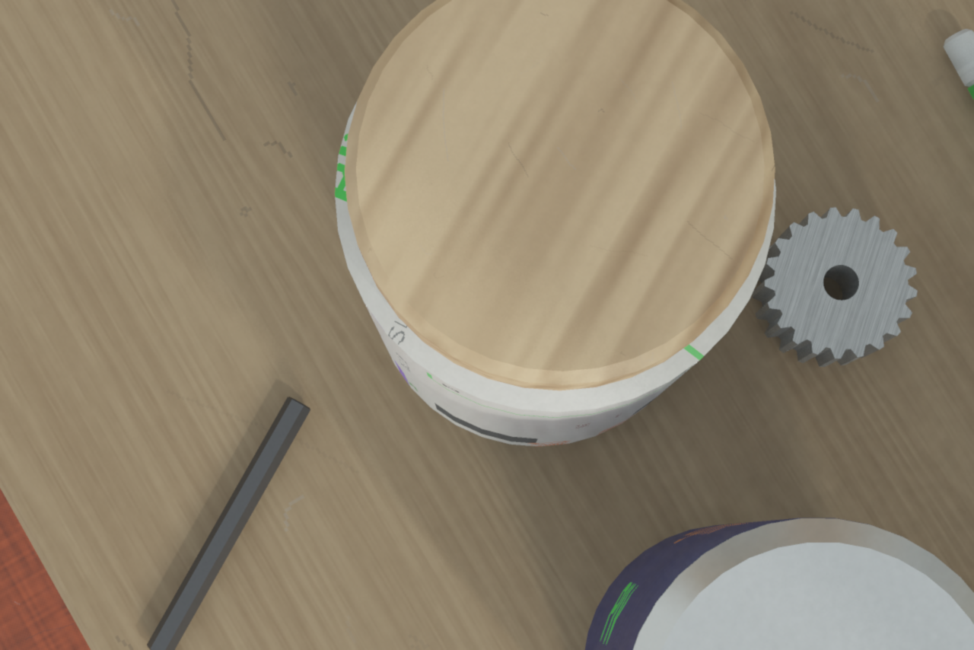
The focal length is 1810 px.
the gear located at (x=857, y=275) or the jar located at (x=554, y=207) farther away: the gear
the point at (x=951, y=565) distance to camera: 41.7 centimeters
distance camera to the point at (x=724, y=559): 29.8 centimeters
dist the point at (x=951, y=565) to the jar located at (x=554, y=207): 17.5 centimeters
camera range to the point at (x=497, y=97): 29.4 centimeters
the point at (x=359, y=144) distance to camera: 29.3 centimeters
